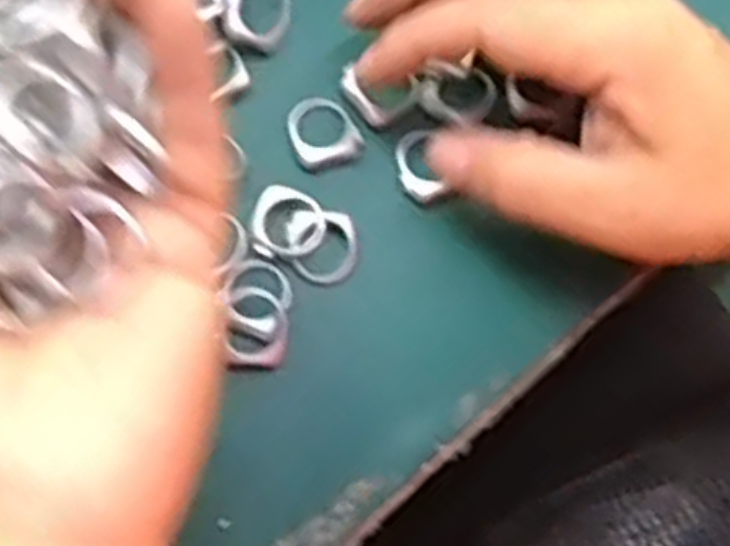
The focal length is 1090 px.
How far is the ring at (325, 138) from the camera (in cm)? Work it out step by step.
Endpoints: (286, 135), (363, 135)
Physical span ≈ 2.4 cm
Span in the image = 363 − 286 = 77 px
Distance = focal length × physical span ÷ span in the image = 1090 × 2.4 ÷ 77 = 34.0 cm
